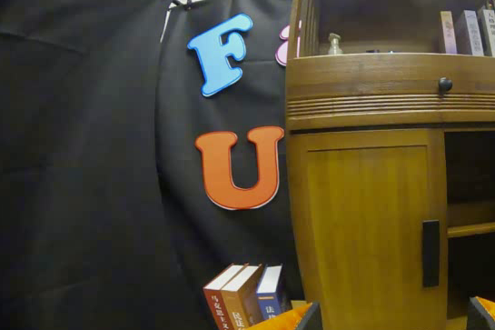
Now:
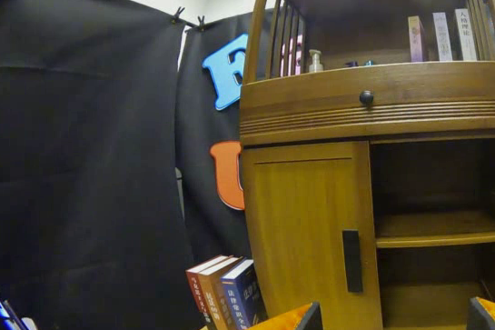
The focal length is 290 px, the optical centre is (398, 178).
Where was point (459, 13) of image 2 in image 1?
[486, 13]
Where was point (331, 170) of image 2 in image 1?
[401, 158]
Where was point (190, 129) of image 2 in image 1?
[170, 117]
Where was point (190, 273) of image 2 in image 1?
[208, 290]
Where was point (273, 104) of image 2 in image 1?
[332, 83]
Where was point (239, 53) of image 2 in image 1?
[233, 34]
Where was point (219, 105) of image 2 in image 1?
[207, 91]
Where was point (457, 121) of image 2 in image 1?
out of view
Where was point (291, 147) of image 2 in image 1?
[356, 132]
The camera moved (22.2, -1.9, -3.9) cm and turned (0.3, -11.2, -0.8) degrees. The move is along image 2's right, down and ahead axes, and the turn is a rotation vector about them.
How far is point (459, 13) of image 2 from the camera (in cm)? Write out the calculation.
Same point in image 1: (486, 13)
Lens distortion: too large to triangulate
Depth ≈ 66.5 cm
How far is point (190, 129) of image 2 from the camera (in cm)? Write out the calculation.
Same point in image 1: (170, 117)
Lens distortion: too large to triangulate
Depth ≈ 92.5 cm
